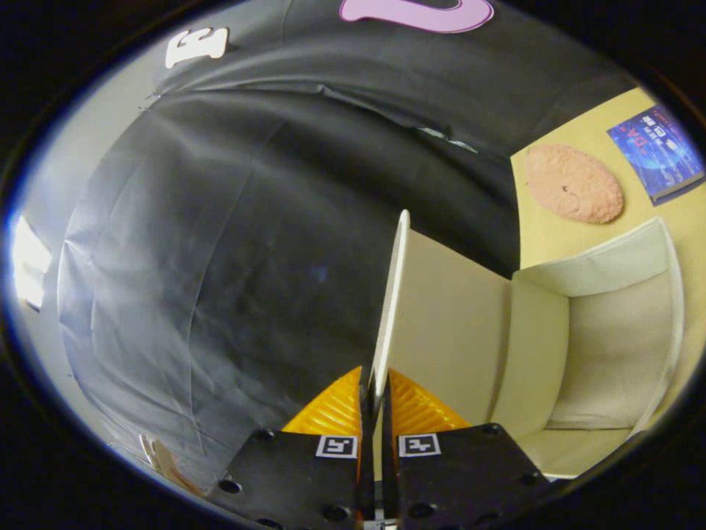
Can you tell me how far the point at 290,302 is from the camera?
1.456ft

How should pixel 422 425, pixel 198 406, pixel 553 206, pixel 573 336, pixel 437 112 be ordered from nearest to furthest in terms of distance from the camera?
pixel 422 425 < pixel 573 336 < pixel 553 206 < pixel 198 406 < pixel 437 112

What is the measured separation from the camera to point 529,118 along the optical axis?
38.2cm

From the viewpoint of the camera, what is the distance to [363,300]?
46.8 centimetres

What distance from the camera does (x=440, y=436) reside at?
0.059m

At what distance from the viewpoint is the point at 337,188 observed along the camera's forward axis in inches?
19.58

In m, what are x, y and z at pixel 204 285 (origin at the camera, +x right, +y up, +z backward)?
(-0.300, -0.044, -0.416)

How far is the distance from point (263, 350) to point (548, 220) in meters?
0.632

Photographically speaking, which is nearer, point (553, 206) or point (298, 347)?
point (553, 206)

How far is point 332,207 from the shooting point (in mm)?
488

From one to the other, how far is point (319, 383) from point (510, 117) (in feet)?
2.831

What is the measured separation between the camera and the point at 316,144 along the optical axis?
1.689 ft

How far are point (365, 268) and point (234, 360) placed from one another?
0.343 metres

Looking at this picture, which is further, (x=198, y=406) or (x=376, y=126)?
(x=376, y=126)

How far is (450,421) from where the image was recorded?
0.072 m

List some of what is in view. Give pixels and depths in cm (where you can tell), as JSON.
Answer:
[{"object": "blue booklet", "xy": [657, 152]}, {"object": "yellow tabletop", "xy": [562, 239], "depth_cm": 31.1}, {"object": "storage box", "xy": [605, 353]}]

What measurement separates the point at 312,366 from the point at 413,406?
38.8cm

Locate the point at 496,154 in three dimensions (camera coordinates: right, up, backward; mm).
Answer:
(419, 392, -558)
